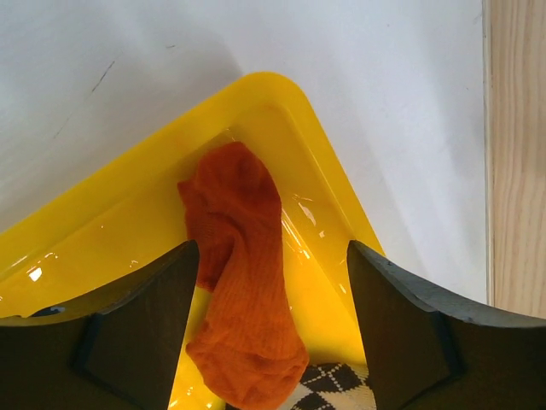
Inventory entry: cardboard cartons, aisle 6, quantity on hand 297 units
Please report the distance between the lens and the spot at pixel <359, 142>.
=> 21.8 cm.
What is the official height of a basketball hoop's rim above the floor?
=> 10 feet (about 3.05 m)
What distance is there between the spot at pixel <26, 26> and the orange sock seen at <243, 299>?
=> 15.3 cm.
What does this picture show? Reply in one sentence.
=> Seen from above between two dark gripper fingers, a yellow tray on a white surface holds a reddish-orange sock and part of a black-and-cream patterned fabric item.
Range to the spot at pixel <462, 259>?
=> 27.7 cm.
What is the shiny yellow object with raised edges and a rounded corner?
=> A plastic tray
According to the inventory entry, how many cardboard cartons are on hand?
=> 297 units
